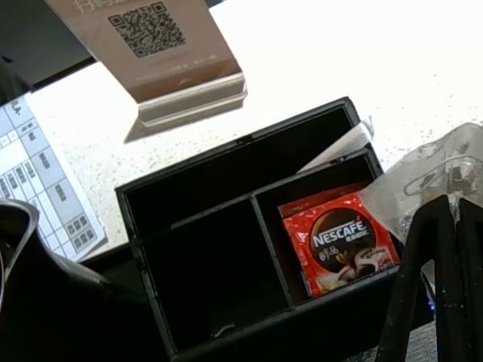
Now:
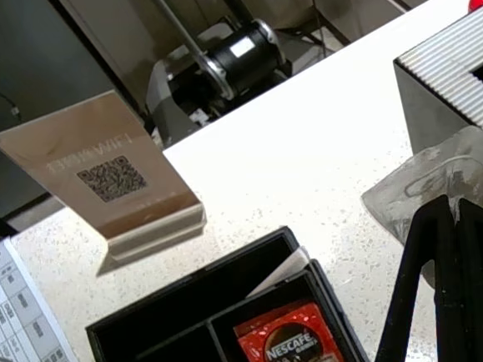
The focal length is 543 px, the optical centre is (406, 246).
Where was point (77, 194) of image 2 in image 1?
[107, 43]
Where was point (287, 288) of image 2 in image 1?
[343, 167]
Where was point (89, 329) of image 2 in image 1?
[119, 190]
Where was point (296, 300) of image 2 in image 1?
[351, 183]
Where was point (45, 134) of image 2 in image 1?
out of view
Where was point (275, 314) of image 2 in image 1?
[326, 197]
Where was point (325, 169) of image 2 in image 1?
[385, 47]
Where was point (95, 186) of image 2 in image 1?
[128, 36]
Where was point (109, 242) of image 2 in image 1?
[140, 106]
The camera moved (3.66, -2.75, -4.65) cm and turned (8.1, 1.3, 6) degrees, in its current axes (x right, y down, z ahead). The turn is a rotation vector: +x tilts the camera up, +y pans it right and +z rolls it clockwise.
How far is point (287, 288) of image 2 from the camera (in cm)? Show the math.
Same point in image 1: (343, 167)
Lens distortion: small
Corrected for the turn = (343, 167) rotated by (-8.1, -1.3, -6) degrees = (327, 252)
Shift in x = 327 − 287 = 40 px
Pixels from centre = 327 − 406 = -79 px
Depth = (focal length × move right − pixels from centre × move ahead) / shift = (543 × 3.66 − (-79) × (-4.65)) / 40 = (1987.38 − 367.35) / 40 = 1620.03 / 40 = 40.5 cm
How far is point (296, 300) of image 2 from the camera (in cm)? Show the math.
Same point in image 1: (351, 183)
Lens distortion: small
Corrected for the turn = (351, 183) rotated by (-8.1, -1.3, -6) degrees = (337, 267)
Shift in x = 337 − 296 = 41 px
Pixels from centre = 337 − 406 = -69 px
Depth = (focal length × move right − pixels from centre × move ahead) / shift = (543 × 3.66 − (-69) × (-4.65)) / 41 = (1987.38 − 320.85) / 41 = 1666.53 / 41 = 40.6 cm
